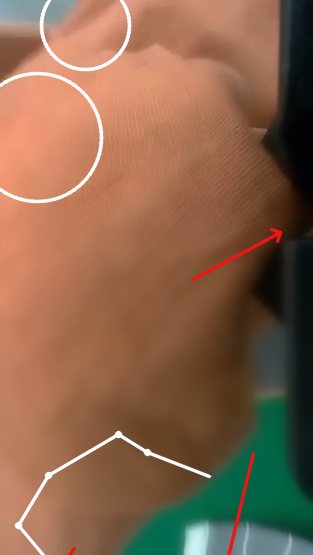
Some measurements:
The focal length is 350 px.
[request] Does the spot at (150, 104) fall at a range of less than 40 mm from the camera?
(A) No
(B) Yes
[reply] (A) No
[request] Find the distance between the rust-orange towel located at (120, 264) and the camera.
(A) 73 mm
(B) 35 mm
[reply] (A) 73 mm
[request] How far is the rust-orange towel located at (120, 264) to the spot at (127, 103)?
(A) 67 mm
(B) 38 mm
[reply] (B) 38 mm
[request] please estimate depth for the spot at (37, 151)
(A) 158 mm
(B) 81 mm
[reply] (B) 81 mm
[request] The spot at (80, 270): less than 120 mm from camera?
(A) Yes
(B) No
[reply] (A) Yes
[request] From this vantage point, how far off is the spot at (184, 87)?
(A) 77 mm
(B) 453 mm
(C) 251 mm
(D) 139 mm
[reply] (A) 77 mm
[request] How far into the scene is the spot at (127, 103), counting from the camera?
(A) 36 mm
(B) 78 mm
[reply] (B) 78 mm
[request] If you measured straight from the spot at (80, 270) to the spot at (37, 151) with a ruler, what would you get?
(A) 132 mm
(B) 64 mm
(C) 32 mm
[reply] (C) 32 mm
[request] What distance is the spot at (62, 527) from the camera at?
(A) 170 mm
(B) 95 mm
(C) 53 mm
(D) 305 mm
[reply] (B) 95 mm
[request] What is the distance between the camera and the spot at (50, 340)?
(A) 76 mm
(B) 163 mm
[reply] (A) 76 mm
